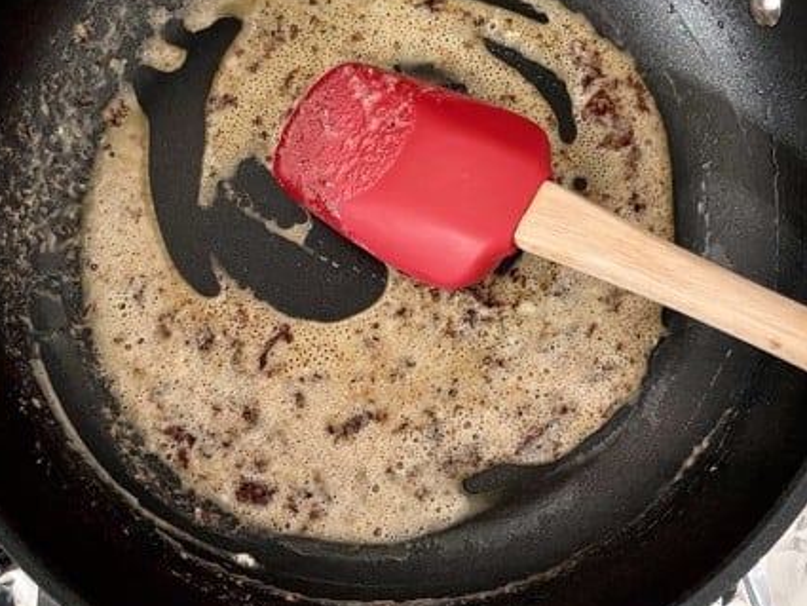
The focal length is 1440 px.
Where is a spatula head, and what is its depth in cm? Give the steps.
Location: (412, 171)
Edge pixels: (285, 122), (525, 211)
Span in the image = sqrt((525 - 285)**2 + (211 - 122)**2) = 256 px
Actual span ~ 7.8 cm
Distance from the camera = focal length * actual span / span in the image = 1440 * 7.8 / 256 = 43.9 cm
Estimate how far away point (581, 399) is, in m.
0.47
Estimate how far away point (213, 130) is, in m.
0.48
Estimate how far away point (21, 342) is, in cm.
45.6
